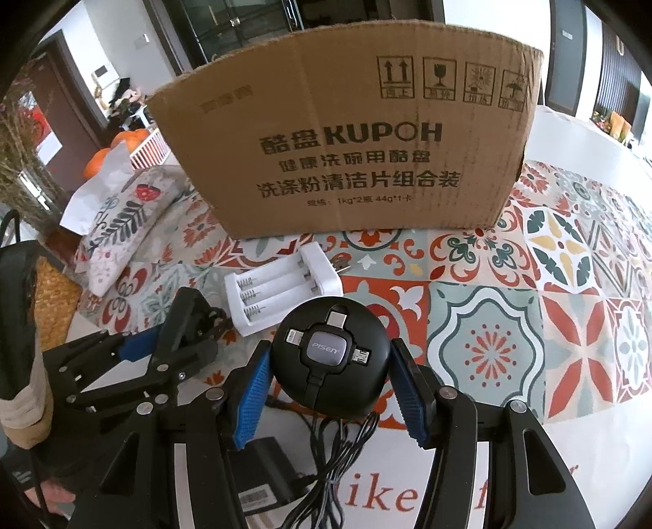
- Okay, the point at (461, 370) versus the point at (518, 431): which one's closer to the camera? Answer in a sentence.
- Pretty sure it's the point at (518, 431).
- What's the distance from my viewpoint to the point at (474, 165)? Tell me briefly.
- 12.0cm from the camera.
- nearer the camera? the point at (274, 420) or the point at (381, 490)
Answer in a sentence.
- It looks like the point at (381, 490) is nearer.
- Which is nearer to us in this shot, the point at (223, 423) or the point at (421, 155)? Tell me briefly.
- Closer: the point at (223, 423)
